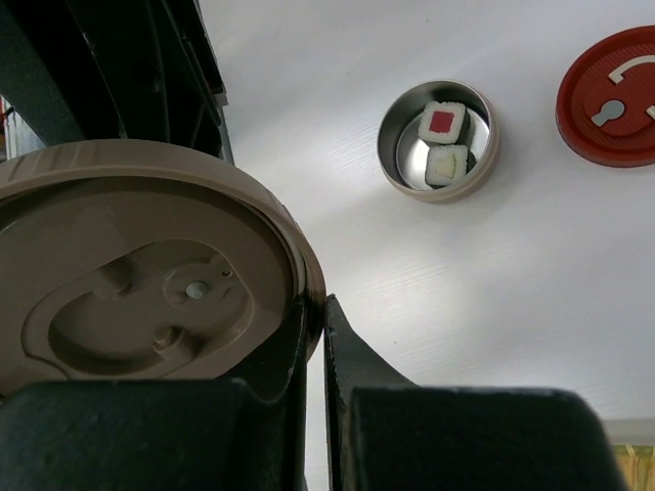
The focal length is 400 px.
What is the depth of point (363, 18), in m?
0.482
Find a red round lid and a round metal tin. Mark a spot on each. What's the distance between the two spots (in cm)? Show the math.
Red round lid: pixel (606, 97), depth ≈ 34.2 cm
Round metal tin: pixel (401, 148), depth ≈ 43.1 cm
Offset across the image ≈ 16.3 cm
Depth offset = 43.1 - 34.2 = 8.9 cm
Total distance = √(offset across the image² + depth offset²) = √(16.3² + 8.9²) = 18.6 cm
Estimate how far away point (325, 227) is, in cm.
48.5
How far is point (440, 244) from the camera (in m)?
0.417
